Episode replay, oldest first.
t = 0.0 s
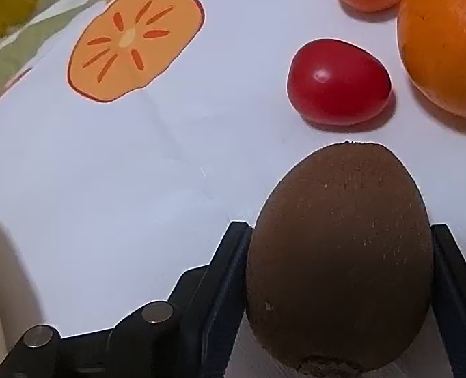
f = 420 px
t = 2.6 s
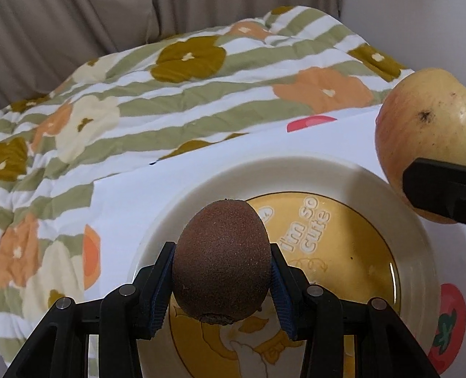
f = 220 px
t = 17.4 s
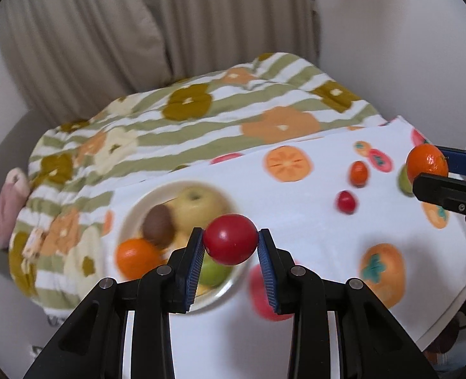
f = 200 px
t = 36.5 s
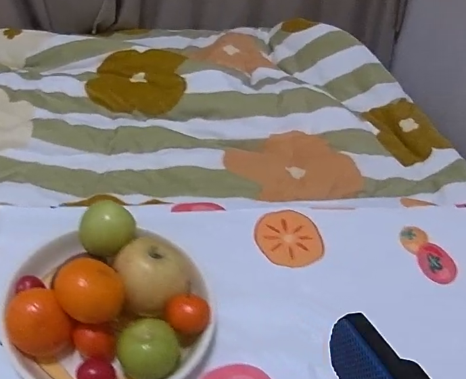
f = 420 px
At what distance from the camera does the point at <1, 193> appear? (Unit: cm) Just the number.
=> 72.1
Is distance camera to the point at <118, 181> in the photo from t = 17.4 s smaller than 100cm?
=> Yes
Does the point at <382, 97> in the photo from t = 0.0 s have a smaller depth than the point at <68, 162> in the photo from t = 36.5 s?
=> Yes
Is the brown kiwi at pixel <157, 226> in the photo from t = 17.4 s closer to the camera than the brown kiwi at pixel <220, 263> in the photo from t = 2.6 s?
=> No
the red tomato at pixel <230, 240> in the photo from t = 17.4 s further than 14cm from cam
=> No
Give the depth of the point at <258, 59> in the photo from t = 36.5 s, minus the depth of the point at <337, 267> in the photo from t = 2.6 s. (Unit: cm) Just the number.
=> 106.3
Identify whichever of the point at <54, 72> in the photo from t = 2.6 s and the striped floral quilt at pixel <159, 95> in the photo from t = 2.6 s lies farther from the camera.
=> point at <54, 72> in the photo from t = 2.6 s
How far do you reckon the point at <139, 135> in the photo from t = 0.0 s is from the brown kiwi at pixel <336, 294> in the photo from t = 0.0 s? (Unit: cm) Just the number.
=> 11.7
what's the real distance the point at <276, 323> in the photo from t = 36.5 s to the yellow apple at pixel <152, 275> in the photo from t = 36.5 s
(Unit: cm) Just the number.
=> 13.4
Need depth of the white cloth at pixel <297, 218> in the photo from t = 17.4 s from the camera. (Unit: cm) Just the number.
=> 26.8
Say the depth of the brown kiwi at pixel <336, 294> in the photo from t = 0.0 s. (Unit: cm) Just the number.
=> 8.6
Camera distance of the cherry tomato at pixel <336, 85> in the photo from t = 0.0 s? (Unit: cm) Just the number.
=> 13.0
